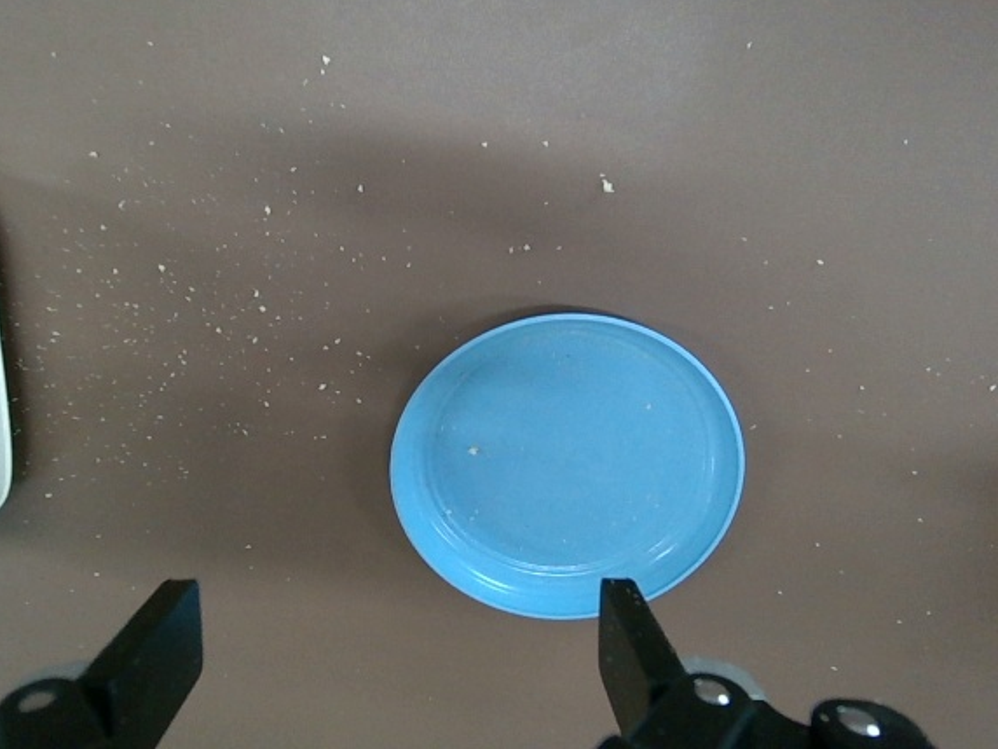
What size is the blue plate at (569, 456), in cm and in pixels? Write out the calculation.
Actual size ≈ 19.5 cm
Opposite edges: (391, 466), (744, 466)
Size in the image = 744 − 391 = 353 px
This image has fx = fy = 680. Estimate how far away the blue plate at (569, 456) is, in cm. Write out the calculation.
Depth = focal length × actual size ÷ size in the image = 680 × 19.5 ÷ 353 = 37.6 cm
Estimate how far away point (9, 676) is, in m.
0.486
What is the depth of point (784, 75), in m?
0.327
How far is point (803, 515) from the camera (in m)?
0.412
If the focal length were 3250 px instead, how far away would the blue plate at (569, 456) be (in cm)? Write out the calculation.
Depth = focal length × actual size ÷ size in the image = 3250 × 19.5 ÷ 353 = 179.5 cm
